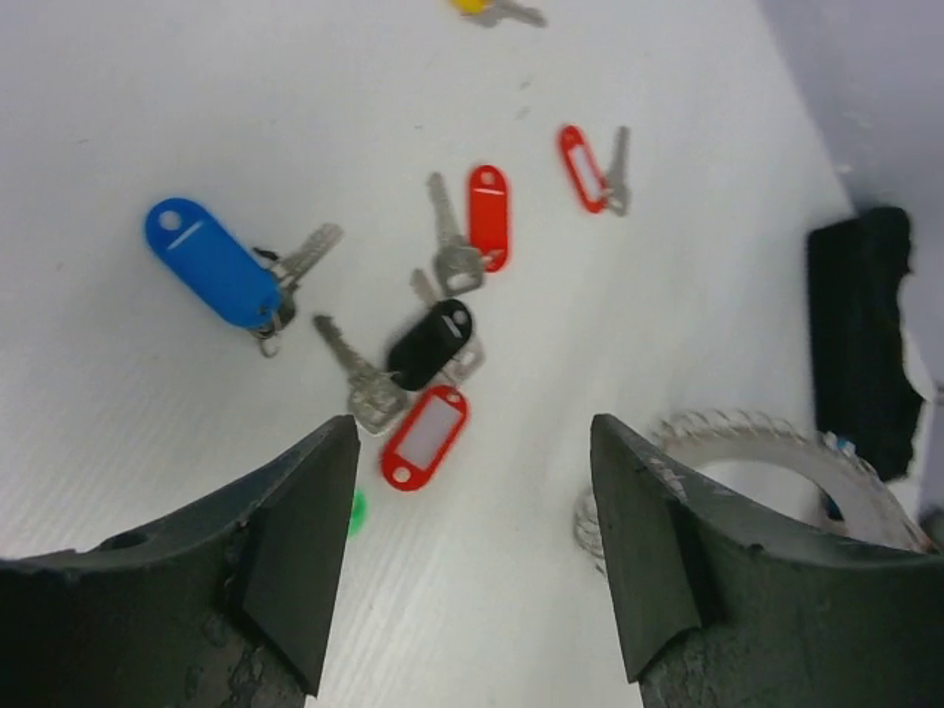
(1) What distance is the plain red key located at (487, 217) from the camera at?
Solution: Estimated at 26.1 centimeters.
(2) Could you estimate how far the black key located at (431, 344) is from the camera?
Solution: It's about 24.0 centimeters away.
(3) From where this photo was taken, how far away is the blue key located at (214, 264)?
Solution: It's 18.4 centimeters away.
